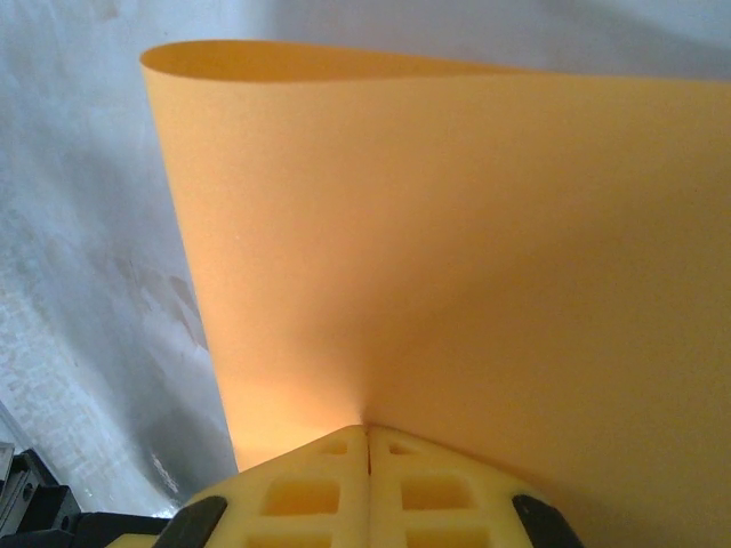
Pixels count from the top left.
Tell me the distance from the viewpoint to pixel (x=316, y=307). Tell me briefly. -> The camera is 9.2 cm from pixel (x=316, y=307).
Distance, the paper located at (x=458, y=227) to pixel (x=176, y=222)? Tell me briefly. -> I'd say 8.1 cm.
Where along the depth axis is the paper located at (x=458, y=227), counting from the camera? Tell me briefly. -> That's 6.4 cm.
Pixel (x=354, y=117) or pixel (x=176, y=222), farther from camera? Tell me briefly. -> My answer is pixel (x=176, y=222).
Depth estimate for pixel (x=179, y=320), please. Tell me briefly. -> I'd estimate 13.3 cm.
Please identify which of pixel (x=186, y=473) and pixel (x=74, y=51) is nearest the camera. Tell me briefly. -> Pixel (x=74, y=51) is closer to the camera.
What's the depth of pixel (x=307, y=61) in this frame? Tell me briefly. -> Maybe 7.1 cm.
